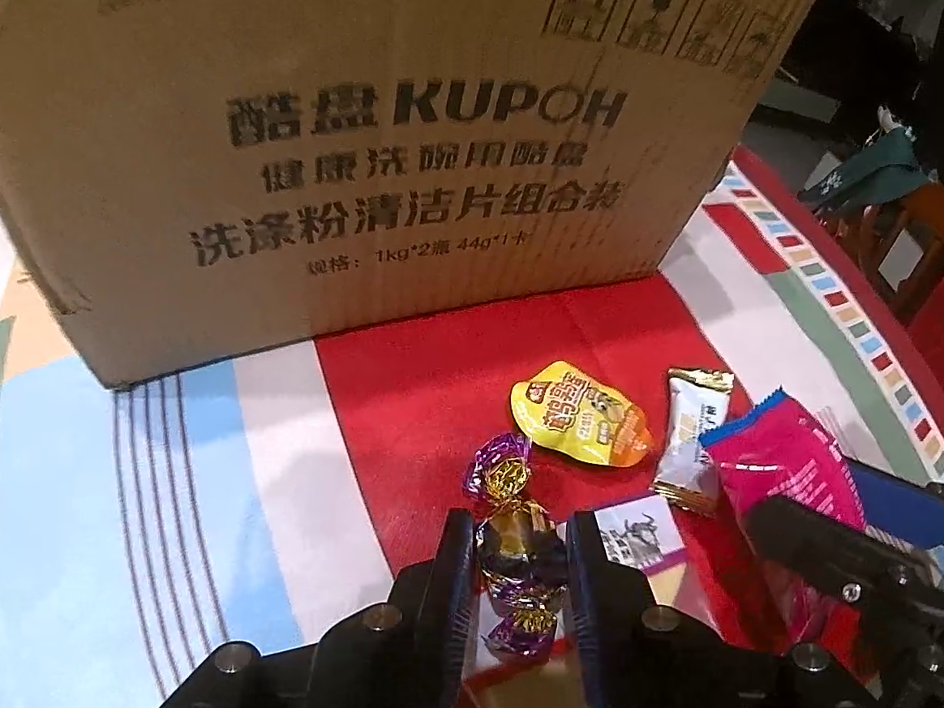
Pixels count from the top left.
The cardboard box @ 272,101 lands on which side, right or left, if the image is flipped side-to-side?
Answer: right
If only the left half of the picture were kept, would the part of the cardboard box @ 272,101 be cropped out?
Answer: no
